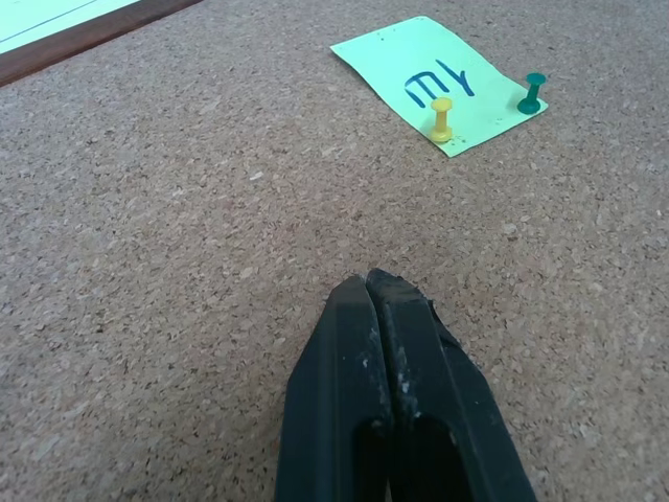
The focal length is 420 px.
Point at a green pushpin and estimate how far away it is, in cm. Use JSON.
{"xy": [534, 93], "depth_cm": 15.0}
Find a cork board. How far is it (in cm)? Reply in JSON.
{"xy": [179, 242], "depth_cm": 11.5}
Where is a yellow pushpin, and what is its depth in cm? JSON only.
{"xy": [441, 118], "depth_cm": 13.8}
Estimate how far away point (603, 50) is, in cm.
17.9
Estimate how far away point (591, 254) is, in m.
0.115
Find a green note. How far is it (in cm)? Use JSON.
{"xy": [419, 59], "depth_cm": 17.2}
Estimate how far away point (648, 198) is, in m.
0.128
